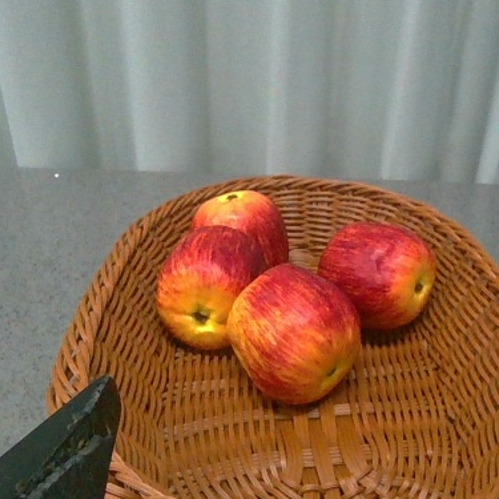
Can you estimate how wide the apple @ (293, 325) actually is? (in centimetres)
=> 6.4 centimeters
